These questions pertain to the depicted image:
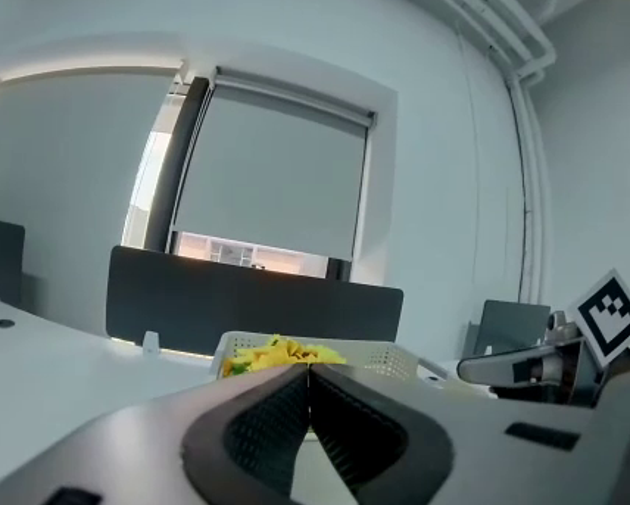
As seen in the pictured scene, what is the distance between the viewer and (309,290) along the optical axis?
0.549m

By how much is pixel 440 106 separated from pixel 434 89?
0.328 ft

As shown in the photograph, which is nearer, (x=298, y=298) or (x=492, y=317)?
(x=298, y=298)

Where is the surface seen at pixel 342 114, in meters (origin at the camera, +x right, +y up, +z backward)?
(0.122, 0.602, -0.878)

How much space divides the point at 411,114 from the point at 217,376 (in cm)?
103.0

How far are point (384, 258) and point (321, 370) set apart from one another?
665 mm

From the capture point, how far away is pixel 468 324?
2.872ft

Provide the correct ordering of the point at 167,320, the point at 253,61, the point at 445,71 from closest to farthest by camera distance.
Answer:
the point at 167,320 → the point at 253,61 → the point at 445,71

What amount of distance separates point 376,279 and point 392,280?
0.055 metres

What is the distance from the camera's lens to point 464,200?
0.870 m

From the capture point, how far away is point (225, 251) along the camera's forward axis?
32.95 inches

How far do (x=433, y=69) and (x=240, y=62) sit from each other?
2.997 ft

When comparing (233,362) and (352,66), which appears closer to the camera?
(233,362)

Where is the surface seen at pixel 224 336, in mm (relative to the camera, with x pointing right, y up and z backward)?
(-148, -138, -334)

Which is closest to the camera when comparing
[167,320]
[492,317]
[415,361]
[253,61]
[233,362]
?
[233,362]

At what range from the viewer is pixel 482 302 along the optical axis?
90.9 cm

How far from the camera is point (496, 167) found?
98.8 centimetres

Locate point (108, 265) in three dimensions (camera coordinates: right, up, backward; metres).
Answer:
(-0.672, -0.041, -0.561)

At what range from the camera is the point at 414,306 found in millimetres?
763

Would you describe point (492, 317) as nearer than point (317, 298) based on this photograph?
No

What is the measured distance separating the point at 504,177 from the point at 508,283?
0.588 m

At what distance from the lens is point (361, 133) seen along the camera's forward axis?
3.061 ft

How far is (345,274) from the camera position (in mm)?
937
